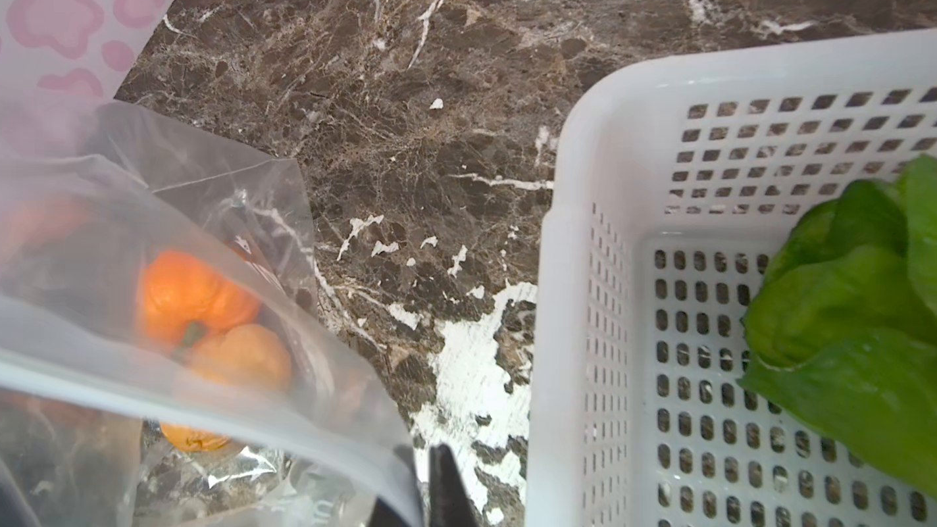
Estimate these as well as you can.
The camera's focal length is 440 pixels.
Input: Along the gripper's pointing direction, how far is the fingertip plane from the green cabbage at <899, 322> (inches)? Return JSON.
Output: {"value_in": 1.8}
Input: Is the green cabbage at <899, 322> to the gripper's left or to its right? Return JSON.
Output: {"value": "right"}
